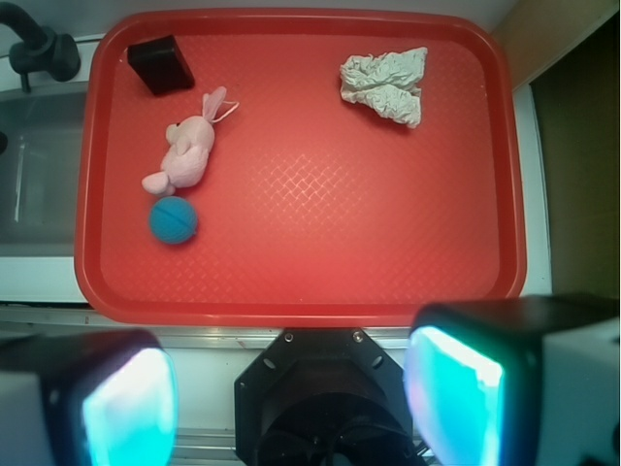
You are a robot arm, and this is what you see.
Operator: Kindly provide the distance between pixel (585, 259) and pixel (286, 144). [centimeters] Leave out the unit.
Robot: 29.0
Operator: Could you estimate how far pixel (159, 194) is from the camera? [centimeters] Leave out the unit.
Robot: 26.4
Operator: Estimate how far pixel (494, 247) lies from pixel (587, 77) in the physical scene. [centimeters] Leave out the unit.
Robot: 16.7
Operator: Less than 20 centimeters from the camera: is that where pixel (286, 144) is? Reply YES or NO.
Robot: NO.
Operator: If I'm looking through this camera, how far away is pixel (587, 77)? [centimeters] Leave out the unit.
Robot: 24.0
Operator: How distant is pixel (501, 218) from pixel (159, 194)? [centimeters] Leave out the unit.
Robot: 31.0
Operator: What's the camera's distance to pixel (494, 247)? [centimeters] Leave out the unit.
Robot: 29.5
